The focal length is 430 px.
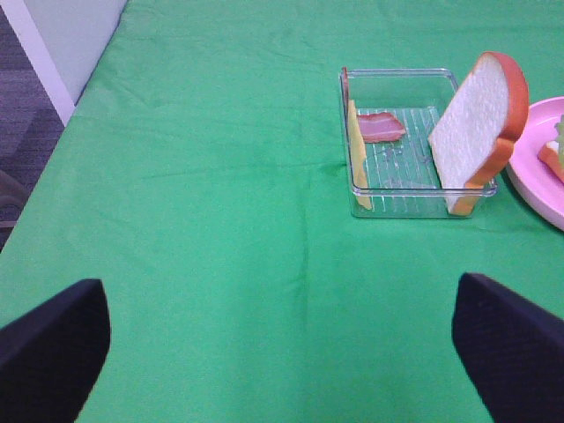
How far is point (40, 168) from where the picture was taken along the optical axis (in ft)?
4.51

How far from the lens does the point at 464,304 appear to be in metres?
0.12

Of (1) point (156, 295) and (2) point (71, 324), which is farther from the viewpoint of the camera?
(1) point (156, 295)

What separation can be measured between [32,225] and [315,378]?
315 millimetres

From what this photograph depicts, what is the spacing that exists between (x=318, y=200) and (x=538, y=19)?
0.50 metres

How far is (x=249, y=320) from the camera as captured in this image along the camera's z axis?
1.226 ft

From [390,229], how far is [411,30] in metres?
0.38

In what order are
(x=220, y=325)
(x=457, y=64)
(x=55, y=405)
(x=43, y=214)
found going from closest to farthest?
(x=55, y=405) < (x=220, y=325) < (x=43, y=214) < (x=457, y=64)

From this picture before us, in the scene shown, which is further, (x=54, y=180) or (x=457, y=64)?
(x=457, y=64)

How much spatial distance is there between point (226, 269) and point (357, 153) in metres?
0.17

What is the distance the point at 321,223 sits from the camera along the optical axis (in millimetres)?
437

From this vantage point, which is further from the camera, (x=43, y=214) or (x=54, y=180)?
(x=54, y=180)

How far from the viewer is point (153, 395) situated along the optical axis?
13.26 inches

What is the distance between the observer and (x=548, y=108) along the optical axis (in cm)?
50.3

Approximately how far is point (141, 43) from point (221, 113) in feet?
0.68

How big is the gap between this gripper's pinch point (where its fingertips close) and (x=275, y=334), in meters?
0.26

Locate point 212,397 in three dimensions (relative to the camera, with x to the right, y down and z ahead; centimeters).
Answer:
(-5.2, 15.7, 33.5)

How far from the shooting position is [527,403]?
91mm

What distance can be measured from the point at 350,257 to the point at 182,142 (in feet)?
0.79

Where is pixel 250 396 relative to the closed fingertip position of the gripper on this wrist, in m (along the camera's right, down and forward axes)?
(-0.023, 0.124, 0.214)

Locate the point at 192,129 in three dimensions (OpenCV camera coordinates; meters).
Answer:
(-0.107, -0.076, 0.530)

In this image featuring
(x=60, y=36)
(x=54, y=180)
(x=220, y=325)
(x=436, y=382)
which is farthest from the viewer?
(x=60, y=36)

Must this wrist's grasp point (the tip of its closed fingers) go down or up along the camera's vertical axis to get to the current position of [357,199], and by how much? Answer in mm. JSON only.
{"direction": "up", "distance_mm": 24}

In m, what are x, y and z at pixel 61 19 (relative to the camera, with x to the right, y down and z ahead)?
(-0.266, -0.209, 0.532)

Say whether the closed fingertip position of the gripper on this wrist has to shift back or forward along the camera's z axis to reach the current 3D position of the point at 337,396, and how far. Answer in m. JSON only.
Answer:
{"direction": "forward", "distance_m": 0.213}

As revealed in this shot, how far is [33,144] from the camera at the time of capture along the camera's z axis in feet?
4.73

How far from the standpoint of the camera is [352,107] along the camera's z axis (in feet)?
1.43
